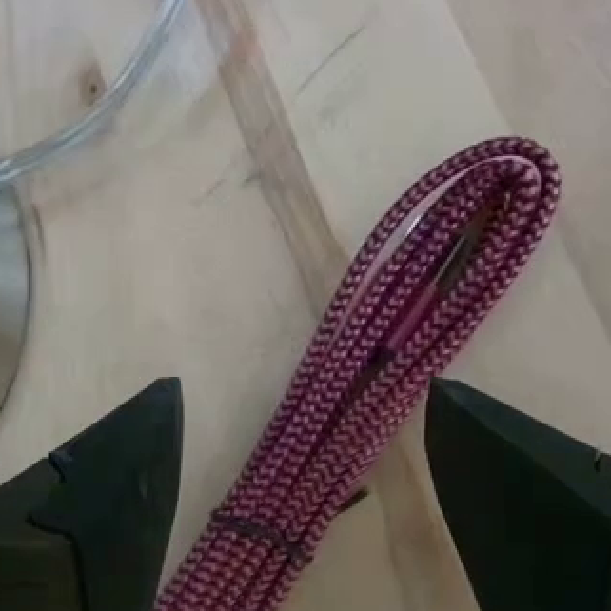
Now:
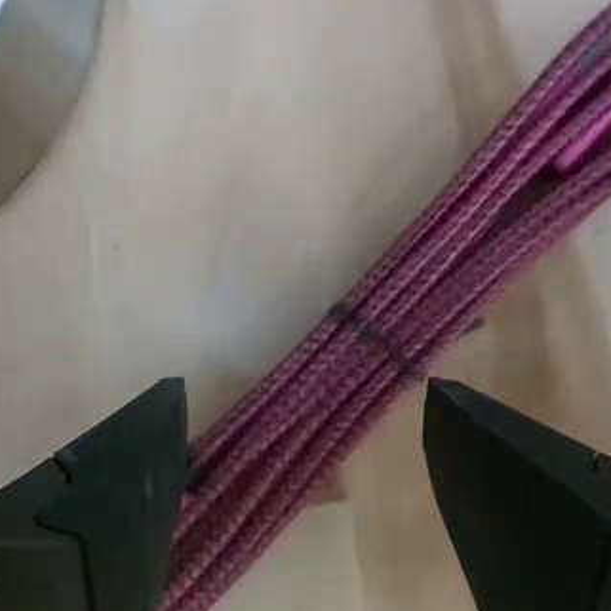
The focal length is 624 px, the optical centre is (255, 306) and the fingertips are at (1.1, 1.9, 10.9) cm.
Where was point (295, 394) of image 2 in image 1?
[201, 588]
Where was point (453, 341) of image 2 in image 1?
[332, 518]
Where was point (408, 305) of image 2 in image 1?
[283, 490]
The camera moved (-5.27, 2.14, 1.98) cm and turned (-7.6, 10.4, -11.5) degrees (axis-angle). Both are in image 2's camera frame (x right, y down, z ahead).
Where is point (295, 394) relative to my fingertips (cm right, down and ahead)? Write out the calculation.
In image 1: (201, 588)
Lens distortion: small
Without the rotation = (201, 588) rotated by (7.6, -10.4, 11.5) degrees = (42, 476)
Parallax in x = 42 - 295 = -253 px
Pixels from centre = 42 - 255 = -213 px
Depth = (focal length * move right - pixels from centre * move ahead) / parallax = (624 * (-5.27) - (-213) * 1.98) / (-253) = (-3288.48 - (-421.74)) / (-253) = -2866.74 / (-253) = 11.3 cm
Right of the camera = (x - centre x) * depth / focal length = (295 - 255) * 11.3 / 624 = 0.7 cm
Down from the camera = (y - centre y) * depth / focal length = (394 - 306) * 11.3 / 624 = 1.6 cm
Offset = (right, down, depth) - fingertips = (0.7, 1.6, 11.3) - (1.1, 1.9, 10.9) = (-0.4, -0.3, 0.4) cm
Between the fingers? yes
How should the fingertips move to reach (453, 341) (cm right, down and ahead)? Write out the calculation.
In image 1: (332, 518)
Lens distortion: small
Without the rotation = (332, 518) rotated by (7.6, -10.4, 11.5) degrees = (184, 429)
Parallax in x = 184 - 453 = -269 px
Pixels from centre = 184 - 255 = -71 px
Depth = (focal length * move right - pixels from centre * move ahead) / parallax = (624 * (-5.27) - (-71) * 1.98) / (-269) = (-3288.48 - (-140.58)) / (-269) = -3147.9 / (-269) = 11.7 cm
Right of the camera = (x - centre x) * depth / focal length = (453 - 255) * 11.7 / 624 = 3.7 cm
Down from the camera = (y - centre y) * depth / focal length = (341 - 306) * 11.7 / 624 = 0.7 cm
Offset = (right, down, depth) - fingertips = (3.7, 0.7, 11.7) - (1.1, 1.9, 10.9) = (2.6, -1.2, 0.8) cm
Between the fingers? maybe
